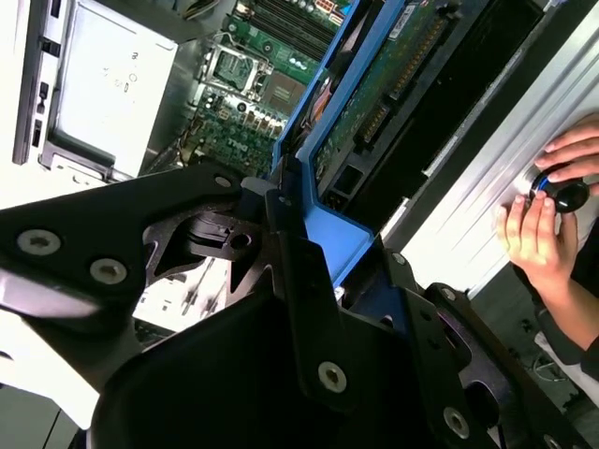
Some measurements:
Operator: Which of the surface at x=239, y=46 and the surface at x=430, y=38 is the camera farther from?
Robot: surface at x=239, y=46
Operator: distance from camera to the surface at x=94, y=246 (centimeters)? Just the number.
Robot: 7.0
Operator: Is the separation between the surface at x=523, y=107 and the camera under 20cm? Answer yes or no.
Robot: No
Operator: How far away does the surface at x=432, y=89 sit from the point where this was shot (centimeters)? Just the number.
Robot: 11.1
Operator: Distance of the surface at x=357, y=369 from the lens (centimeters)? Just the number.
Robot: 7.1
